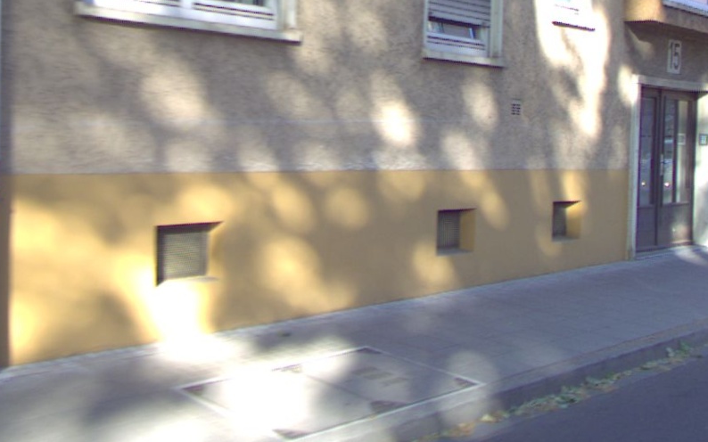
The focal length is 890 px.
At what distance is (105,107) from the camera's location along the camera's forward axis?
5.21 m

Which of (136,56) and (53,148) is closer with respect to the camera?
(53,148)

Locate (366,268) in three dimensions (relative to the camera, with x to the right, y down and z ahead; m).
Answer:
(0.08, 0.36, 7.16)

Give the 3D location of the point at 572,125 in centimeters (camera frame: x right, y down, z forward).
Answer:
(221, -96, 944)

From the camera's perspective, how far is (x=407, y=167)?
7436mm

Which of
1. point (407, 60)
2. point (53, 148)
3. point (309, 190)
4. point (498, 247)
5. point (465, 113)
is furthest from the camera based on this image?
point (498, 247)

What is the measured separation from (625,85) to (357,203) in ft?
14.9

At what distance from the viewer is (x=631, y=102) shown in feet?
33.9

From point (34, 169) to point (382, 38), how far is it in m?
3.19

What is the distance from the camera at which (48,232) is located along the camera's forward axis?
4997 millimetres

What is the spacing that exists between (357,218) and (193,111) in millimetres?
1801

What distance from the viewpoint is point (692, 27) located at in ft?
36.3

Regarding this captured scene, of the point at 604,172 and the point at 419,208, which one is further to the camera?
the point at 604,172

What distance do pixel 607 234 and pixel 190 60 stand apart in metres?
5.98

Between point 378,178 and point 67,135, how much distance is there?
2871mm

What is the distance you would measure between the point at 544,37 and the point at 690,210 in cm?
430

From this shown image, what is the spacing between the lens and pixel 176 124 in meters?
5.63

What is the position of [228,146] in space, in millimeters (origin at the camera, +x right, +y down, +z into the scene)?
(-860, -483, 5983)

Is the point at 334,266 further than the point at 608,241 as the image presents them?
No

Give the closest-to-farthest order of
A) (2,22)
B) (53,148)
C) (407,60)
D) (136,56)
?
(2,22)
(53,148)
(136,56)
(407,60)

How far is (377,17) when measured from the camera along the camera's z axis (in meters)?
7.03

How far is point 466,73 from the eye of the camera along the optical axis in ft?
26.2

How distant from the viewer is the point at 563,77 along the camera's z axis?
30.3ft
